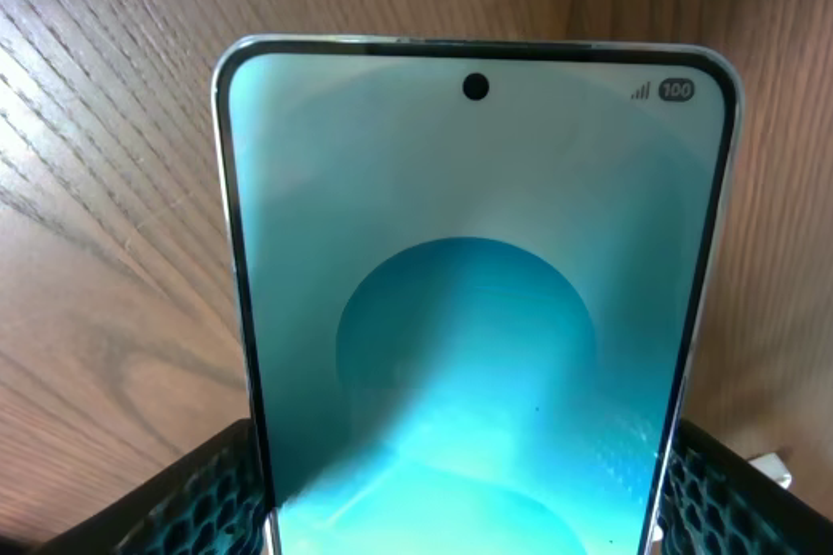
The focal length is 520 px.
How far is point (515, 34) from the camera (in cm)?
18.0
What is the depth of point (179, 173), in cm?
18.5
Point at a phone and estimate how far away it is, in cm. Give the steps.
Location: (474, 181)
Opposite edges: (239, 295), (699, 295)
Size in pixels = 699 − 239 = 460 px
Actual size ≈ 7.1 cm
Depth = focal length × actual size / size in pixels = 520 × 7.1 / 460 = 8.0 cm
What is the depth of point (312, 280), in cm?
8.1
